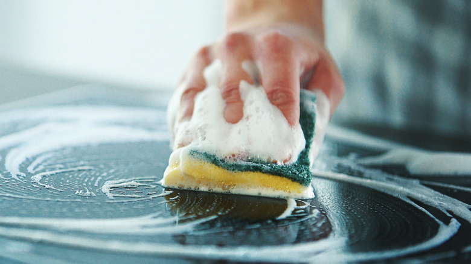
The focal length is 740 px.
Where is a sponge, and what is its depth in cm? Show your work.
Pixel: (247, 155)
Endpoints: (171, 155), (322, 139)
Size in pixels = √((322 - 171)² + (155 - 139)²) = 152 px
True size ≈ 8.5 cm
Distance from the camera = focal length × true size / size in pixels = 740 × 8.5 / 152 = 41.4 cm
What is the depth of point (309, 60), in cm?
47.7
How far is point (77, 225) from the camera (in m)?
0.352
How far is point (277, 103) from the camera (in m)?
0.426
